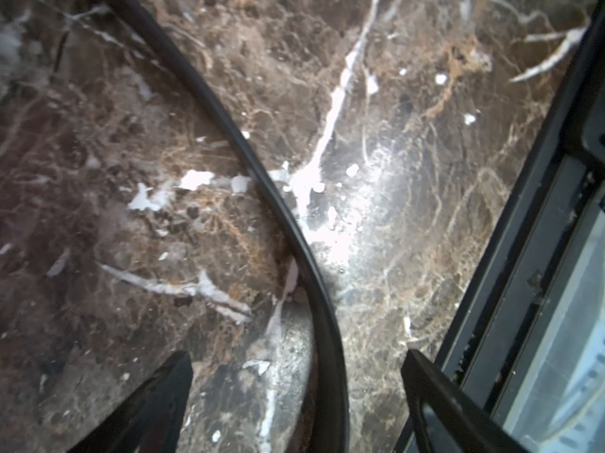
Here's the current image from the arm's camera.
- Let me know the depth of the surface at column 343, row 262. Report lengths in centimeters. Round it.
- Around 13 centimeters.
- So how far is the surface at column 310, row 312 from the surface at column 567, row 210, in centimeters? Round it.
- 16 centimeters
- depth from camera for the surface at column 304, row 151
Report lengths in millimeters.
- 123 millimeters from the camera.
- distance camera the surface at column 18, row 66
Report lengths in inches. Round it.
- I'd estimate 4 inches.
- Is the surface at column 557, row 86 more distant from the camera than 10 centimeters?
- Yes
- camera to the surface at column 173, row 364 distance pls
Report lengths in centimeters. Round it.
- I'd estimate 8 centimeters.
